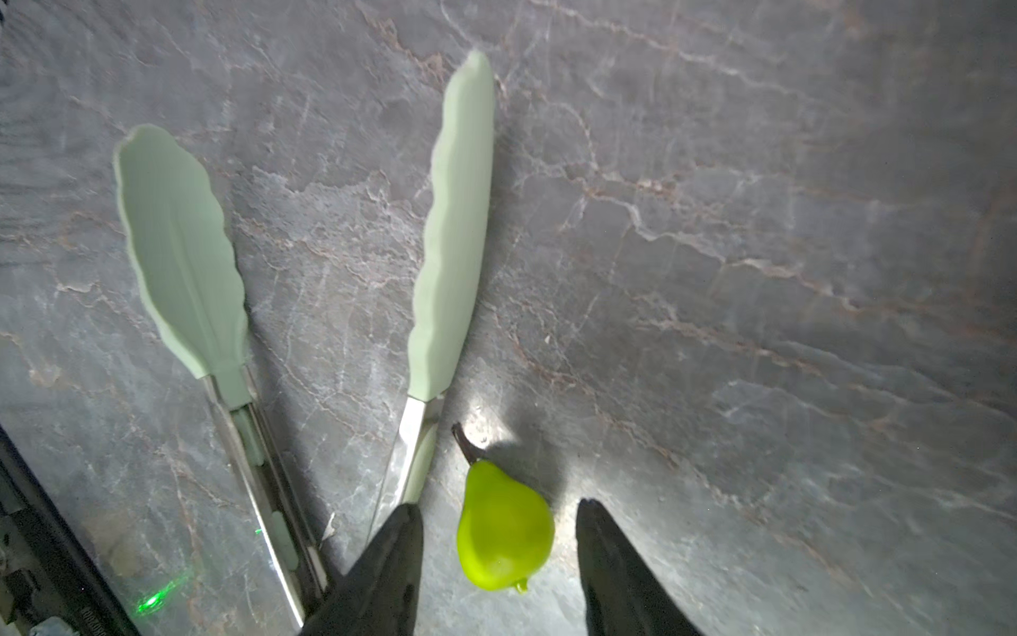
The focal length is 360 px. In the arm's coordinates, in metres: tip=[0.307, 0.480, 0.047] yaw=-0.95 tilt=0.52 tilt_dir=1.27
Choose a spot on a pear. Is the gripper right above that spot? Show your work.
Pear: at (506, 522)
Going straight down, the gripper lands at: (515, 494)
Gap right in the image ≈ -0.001 m
Gap up in the image ≈ -0.005 m
Image right, in the arm's axes = (cos(yaw), sin(yaw)) = (cos(-0.95), sin(-0.95)) = (0.582, -0.813)
Image up, in the arm's axes = (-sin(yaw), cos(yaw)) = (0.813, 0.582)
Move = gap right * image right + gap up * image up = -0.001 * (0.582, -0.813) + (-0.005) * (0.813, 0.582) = (-0.005, -0.002) m
Target = tip + move = (0.307, 0.480) + (-0.005, -0.002) = (0.302, 0.478) m
Distance to move = sqrt((-0.005)^2 + (-0.002)^2) = 0.005 m
Lined up (within 0.02 m)? 0.005 < 0.02, so yes
